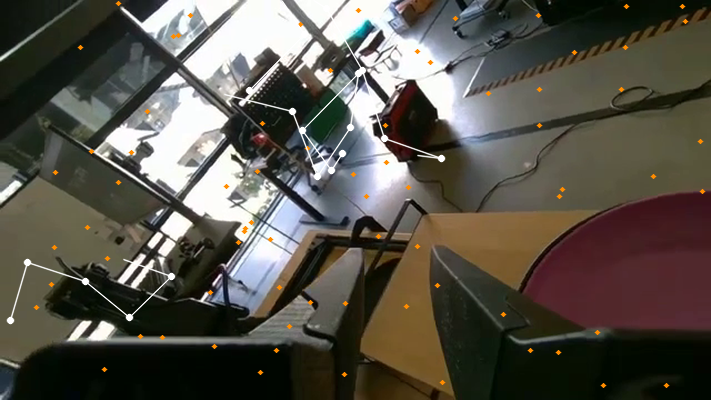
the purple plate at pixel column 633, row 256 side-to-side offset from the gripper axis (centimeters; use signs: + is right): +19.6
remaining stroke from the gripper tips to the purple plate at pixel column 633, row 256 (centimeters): 14.4
